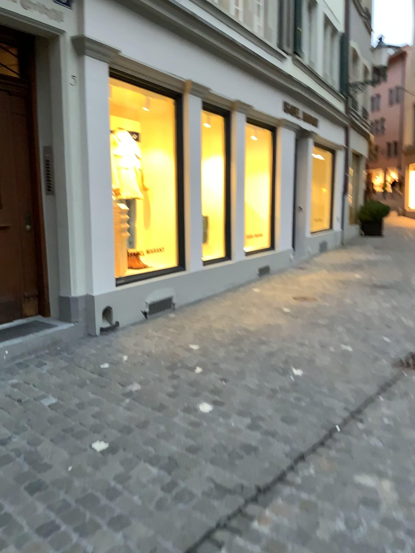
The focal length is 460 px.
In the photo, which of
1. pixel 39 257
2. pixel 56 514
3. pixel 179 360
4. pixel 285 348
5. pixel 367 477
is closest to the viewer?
pixel 56 514

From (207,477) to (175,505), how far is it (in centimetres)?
26

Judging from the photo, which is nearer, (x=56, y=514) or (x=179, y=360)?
(x=56, y=514)

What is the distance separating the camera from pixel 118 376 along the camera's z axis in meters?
3.47

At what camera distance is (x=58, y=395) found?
10.3ft

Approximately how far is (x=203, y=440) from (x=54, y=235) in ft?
8.90

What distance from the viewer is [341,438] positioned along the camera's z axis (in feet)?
8.57

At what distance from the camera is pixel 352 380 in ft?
11.3

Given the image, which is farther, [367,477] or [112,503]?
[367,477]

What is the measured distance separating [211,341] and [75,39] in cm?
300

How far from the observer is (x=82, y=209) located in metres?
4.34

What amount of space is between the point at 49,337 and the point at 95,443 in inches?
70.0

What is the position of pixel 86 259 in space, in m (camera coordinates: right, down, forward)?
(-1.15, -0.11, 4.40)

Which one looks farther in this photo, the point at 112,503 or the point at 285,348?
the point at 285,348

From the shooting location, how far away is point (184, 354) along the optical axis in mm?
3945

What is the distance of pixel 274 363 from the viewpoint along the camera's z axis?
12.4ft

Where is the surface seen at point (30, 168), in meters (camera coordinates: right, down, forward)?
(-1.70, -0.98, 4.43)

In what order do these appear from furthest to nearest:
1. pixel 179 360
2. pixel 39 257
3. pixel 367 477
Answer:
pixel 39 257
pixel 179 360
pixel 367 477

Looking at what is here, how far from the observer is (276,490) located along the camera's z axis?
217 centimetres

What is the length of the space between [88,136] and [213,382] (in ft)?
8.28

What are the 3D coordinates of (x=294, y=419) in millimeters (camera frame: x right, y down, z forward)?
(541, 922, 2842)

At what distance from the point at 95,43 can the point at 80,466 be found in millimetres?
3625

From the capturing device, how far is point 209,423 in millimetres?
2775
